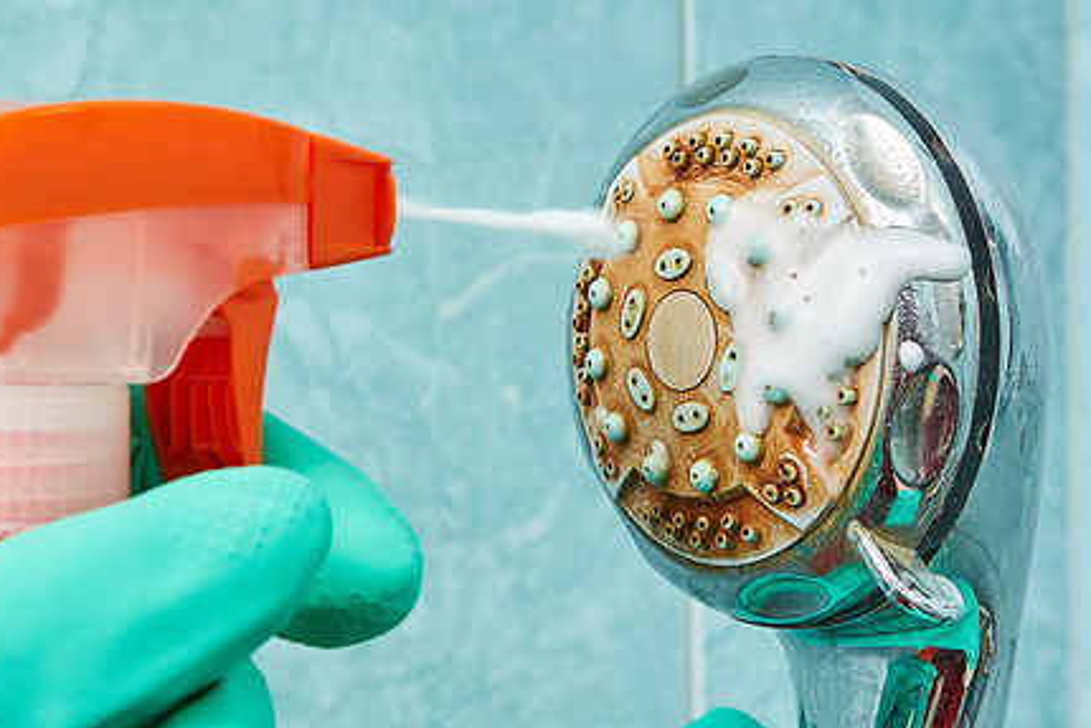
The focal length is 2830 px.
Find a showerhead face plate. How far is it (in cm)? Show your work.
Position in the image: (790, 338)
Endpoints: (780, 622), (800, 59)
Size in the image = sqrt((800 - 780)**2 + (622 - 59)**2) = 563 px
Real size ~ 8.9 cm
Depth = focal length * real size / size in the image = 2830 * 8.9 / 563 = 44.7 cm
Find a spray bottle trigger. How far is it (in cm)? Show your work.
Position in the image: (216, 389)
Endpoints: (178, 478), (262, 280)
Size in the image = sqrt((262 - 178)**2 + (478 - 280)**2) = 215 px
Real size ~ 3.5 cm
Depth = focal length * real size / size in the image = 2830 * 3.5 / 215 = 46.1 cm
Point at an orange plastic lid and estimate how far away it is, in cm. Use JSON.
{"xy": [79, 173], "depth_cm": 41.7}
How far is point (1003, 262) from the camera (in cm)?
44.3
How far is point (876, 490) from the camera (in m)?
0.44
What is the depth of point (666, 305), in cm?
45.4
